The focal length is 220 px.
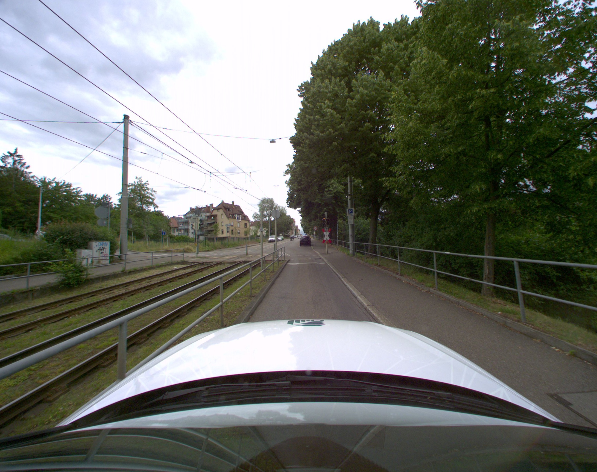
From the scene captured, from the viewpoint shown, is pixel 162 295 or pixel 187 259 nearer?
pixel 162 295

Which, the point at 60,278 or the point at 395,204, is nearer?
the point at 60,278

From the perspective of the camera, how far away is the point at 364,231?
22164mm

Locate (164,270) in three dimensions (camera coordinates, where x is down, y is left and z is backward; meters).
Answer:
(2.17, 8.42, -13.61)

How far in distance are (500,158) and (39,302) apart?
13.9m

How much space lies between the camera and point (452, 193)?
5.69 metres

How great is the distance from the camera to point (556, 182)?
4750 mm

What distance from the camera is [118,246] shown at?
51.0 ft

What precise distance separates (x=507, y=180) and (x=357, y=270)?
5.57m

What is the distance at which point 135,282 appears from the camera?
1032 centimetres

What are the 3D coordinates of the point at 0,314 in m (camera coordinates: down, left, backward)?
(2.27, 8.76, -6.47)

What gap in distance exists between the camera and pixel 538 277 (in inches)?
272

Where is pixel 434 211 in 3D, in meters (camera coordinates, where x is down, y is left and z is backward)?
(-0.87, -4.95, -8.42)

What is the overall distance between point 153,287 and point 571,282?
14.2m

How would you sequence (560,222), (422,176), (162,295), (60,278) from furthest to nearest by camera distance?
(60,278)
(162,295)
(422,176)
(560,222)

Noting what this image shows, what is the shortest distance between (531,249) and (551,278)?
1.05 metres

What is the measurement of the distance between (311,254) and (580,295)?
1572cm

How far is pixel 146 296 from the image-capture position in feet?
26.2

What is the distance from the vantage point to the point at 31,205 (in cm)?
3687

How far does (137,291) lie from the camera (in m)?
8.47

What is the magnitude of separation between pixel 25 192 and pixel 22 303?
1949 inches

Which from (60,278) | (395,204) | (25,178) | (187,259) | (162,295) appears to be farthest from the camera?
(25,178)

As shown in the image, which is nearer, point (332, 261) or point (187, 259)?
point (332, 261)
